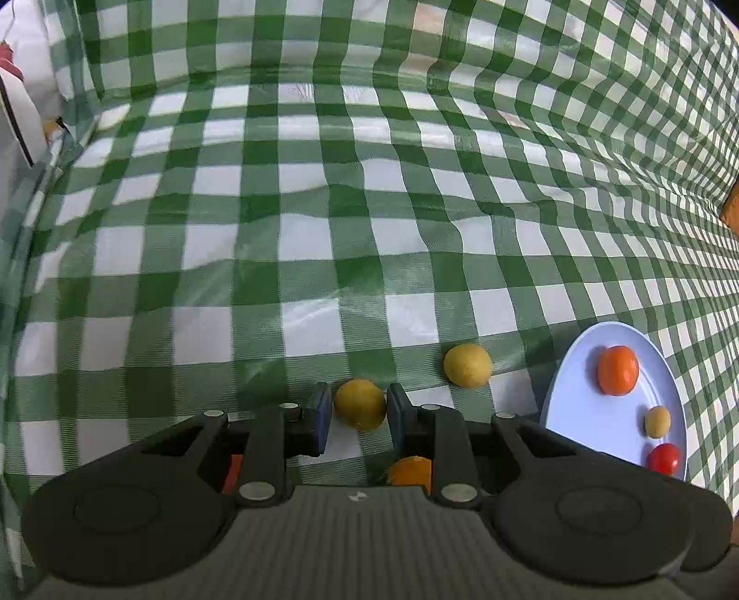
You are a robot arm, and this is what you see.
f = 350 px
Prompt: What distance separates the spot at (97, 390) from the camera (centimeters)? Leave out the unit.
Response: 13.9

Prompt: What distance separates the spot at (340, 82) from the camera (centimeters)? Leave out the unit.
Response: 28.7

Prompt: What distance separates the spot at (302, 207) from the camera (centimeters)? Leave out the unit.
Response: 21.6

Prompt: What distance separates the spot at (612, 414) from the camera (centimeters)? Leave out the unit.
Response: 20.5

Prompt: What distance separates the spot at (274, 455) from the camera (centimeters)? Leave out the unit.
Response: 7.4

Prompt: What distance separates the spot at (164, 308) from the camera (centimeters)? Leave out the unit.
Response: 16.7

